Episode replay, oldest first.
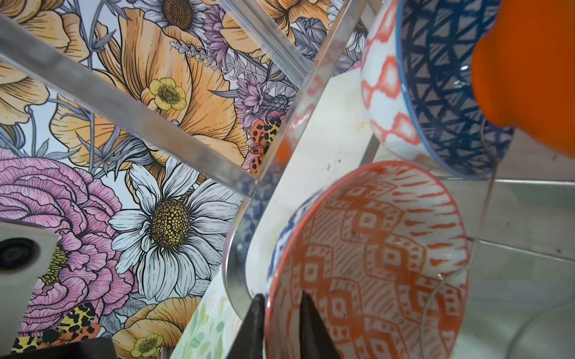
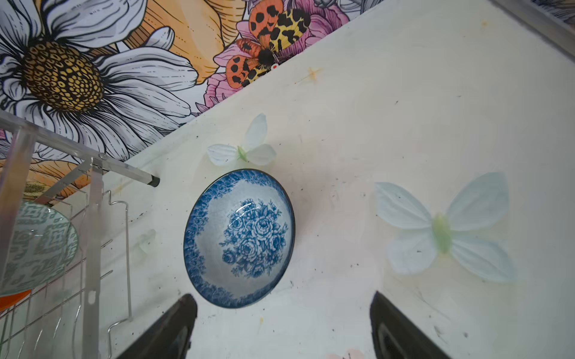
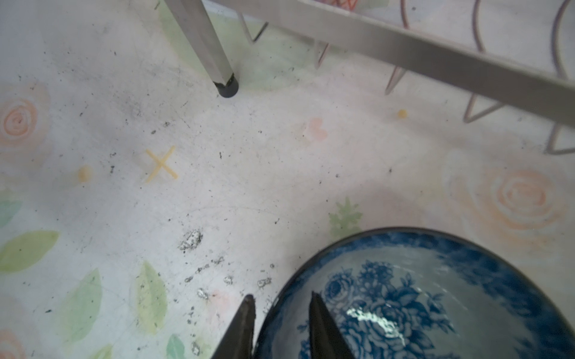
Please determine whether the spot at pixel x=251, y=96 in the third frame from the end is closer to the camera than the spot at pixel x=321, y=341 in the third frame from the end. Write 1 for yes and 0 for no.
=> 0
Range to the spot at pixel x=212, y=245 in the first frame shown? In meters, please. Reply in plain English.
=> The spot at pixel x=212, y=245 in the first frame shown has a depth from the camera of 0.506m.
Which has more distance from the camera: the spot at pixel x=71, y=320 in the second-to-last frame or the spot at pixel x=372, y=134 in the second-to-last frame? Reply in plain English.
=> Looking at the spot at pixel x=372, y=134 in the second-to-last frame and the spot at pixel x=71, y=320 in the second-to-last frame, the one further back is the spot at pixel x=71, y=320 in the second-to-last frame.
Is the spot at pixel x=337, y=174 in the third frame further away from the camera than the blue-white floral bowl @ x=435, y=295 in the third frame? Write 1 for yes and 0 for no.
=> 1
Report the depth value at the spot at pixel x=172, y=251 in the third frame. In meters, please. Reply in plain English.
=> The distance between the camera and the spot at pixel x=172, y=251 in the third frame comes out to 0.142m.
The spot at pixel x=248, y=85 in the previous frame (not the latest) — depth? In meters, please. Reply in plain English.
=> In camera coordinates, the spot at pixel x=248, y=85 in the previous frame (not the latest) has a depth of 0.326m.
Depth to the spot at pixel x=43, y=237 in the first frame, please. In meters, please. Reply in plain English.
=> The image puts the spot at pixel x=43, y=237 in the first frame at a depth of 0.136m.
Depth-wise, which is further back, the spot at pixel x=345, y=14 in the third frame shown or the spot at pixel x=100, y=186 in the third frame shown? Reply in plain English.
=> Seen from the camera, of the spot at pixel x=345, y=14 in the third frame shown and the spot at pixel x=100, y=186 in the third frame shown the further one is the spot at pixel x=100, y=186 in the third frame shown.
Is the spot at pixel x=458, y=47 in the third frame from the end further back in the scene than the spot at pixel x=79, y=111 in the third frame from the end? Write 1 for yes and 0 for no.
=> 0
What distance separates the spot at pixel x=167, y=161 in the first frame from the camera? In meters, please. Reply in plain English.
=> Looking through the camera, the spot at pixel x=167, y=161 in the first frame is about 0.423m away.
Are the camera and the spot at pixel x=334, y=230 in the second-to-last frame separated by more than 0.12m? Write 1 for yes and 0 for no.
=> 1
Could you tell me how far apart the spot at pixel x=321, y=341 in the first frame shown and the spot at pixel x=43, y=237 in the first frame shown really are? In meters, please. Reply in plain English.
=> Between the spot at pixel x=321, y=341 in the first frame shown and the spot at pixel x=43, y=237 in the first frame shown, the distance is 0.189m.
